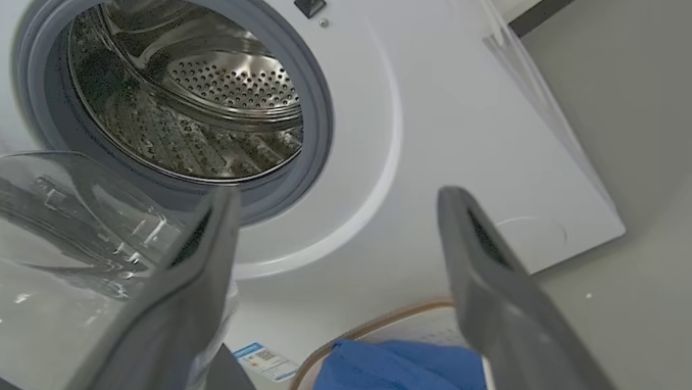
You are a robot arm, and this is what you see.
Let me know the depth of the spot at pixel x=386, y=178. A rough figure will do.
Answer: about 57 cm
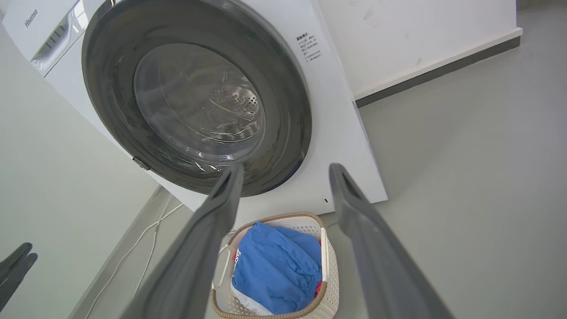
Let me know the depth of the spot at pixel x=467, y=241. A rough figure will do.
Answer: about 48 cm
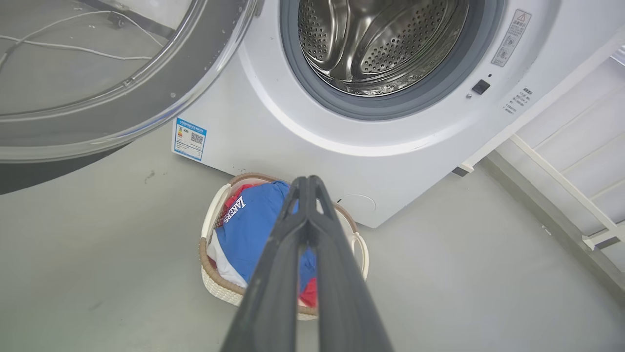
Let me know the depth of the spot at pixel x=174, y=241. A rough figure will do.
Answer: about 50 cm
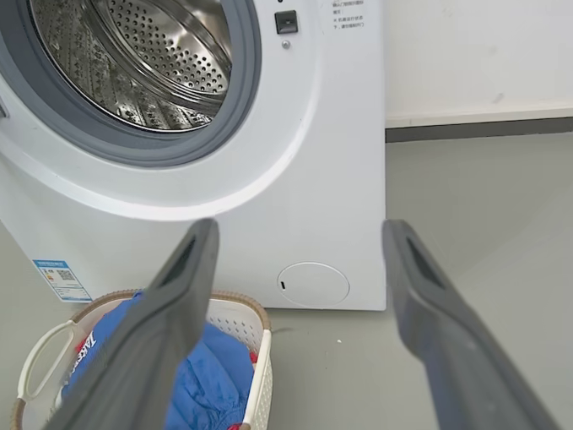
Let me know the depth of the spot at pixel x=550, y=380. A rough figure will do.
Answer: about 58 cm
